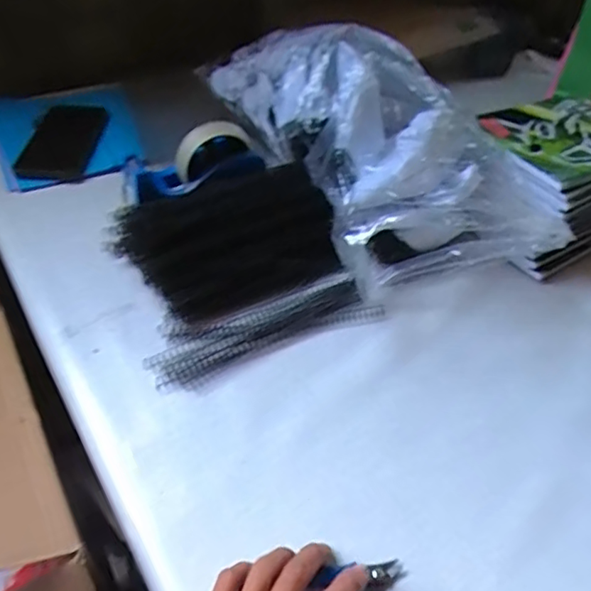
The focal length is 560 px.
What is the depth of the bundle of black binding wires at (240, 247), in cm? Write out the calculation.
Edge pixels: (142, 278), (326, 199)
Real span: about 20.8 cm
Apparent span = sqrt((326 - 142)^2 + (278 - 199)^2) = 200 px
Distance = focal length * real span / apparent span = 560 * 20.8 / 200 = 58.2 cm
